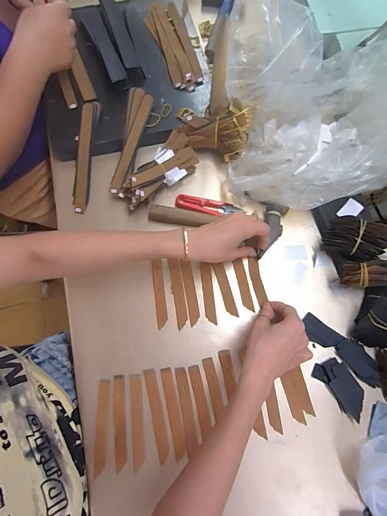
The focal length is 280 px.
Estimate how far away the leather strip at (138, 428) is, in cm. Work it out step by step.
Edge pixels: (135, 374), (139, 468)
True span ≈ 13.7 cm
Span in the image = √((139 - 135)² + (468 - 374)²) = 94 px
Distance = focal length · true span / span in the image = 280 · 13.7 / 94 = 40.8 cm
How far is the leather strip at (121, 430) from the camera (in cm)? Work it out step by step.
Edge pixels: (118, 375), (121, 470)
True span ≈ 13.8 cm
Span in the image = √((121 - 118)² + (470 - 375)²) = 95 px
Distance = focal length · true span / span in the image = 280 · 13.8 / 95 = 40.7 cm
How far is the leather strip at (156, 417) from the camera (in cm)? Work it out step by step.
Edge pixels: (149, 370), (165, 461)
True span ≈ 13.6 cm
Span in the image = √((165 - 149)² + (461 - 370)²) = 92 px
Distance = focal length · true span / span in the image = 280 · 13.6 / 92 = 41.4 cm
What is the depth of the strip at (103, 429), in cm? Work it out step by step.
Edge pixels: (105, 379), (98, 475)
True span ≈ 13.9 cm
Span in the image = √((105 - 98)² + (475 - 379)²) = 96 px
Distance = focal length · true span / span in the image = 280 · 13.9 / 96 = 40.5 cm
